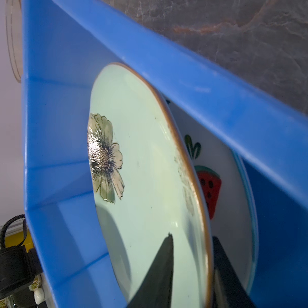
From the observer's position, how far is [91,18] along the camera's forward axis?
9.1 cm

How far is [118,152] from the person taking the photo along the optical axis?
6.62 inches

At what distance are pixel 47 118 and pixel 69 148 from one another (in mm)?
42

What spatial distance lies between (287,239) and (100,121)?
0.18 m

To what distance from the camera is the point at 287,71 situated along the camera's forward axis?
96mm

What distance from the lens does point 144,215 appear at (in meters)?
0.15

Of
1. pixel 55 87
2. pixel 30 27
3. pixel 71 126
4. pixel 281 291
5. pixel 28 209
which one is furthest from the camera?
pixel 28 209

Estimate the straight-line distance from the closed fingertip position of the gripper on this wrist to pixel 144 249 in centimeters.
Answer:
7.7

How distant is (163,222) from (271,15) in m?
0.15

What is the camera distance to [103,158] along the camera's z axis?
0.19 m

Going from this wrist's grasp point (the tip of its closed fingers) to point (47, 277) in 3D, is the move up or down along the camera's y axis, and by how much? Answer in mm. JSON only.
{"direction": "down", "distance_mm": 69}

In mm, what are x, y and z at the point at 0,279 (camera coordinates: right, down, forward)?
(-303, 238, 437)

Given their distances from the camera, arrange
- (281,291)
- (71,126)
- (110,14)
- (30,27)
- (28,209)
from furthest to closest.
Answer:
(28,209) → (71,126) → (30,27) → (281,291) → (110,14)

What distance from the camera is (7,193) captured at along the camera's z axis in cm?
74.0

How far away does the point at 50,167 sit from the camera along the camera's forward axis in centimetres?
22.9

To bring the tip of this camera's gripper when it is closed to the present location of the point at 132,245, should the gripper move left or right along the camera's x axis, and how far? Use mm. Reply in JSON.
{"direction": "left", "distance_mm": 38}

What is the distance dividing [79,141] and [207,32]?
178mm

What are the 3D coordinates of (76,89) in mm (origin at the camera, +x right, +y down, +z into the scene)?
(-74, -60, 189)

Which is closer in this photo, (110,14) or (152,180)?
(110,14)

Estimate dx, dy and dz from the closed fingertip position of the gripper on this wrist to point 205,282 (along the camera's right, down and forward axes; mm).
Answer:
(0, -3, -31)

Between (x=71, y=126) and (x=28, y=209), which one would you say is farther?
(x=28, y=209)

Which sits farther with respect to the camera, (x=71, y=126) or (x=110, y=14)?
(x=71, y=126)

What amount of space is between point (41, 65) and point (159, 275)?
0.575ft

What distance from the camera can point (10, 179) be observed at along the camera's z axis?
71.6 centimetres

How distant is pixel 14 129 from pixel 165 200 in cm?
65.7

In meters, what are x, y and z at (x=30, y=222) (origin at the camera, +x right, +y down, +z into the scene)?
(-0.142, 0.075, 0.244)

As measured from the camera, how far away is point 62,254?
22.3 cm
